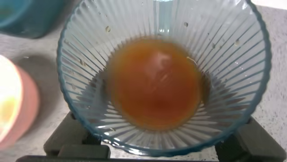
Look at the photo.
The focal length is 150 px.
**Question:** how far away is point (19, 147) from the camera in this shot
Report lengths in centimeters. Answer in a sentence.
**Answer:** The distance from the camera to point (19, 147) is 23.8 cm.

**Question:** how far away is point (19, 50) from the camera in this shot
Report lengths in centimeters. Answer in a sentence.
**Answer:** The distance from the camera to point (19, 50) is 28.9 cm.

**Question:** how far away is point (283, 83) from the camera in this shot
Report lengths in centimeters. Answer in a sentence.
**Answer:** The distance from the camera to point (283, 83) is 24.6 cm.

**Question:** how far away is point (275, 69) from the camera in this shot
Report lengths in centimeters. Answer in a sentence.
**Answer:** The distance from the camera to point (275, 69) is 25.3 cm.

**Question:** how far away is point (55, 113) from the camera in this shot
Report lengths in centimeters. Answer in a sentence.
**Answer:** The distance from the camera to point (55, 113) is 25.0 cm.

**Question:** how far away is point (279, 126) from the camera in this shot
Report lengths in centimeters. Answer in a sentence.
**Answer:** The distance from the camera to point (279, 126) is 22.7 cm.

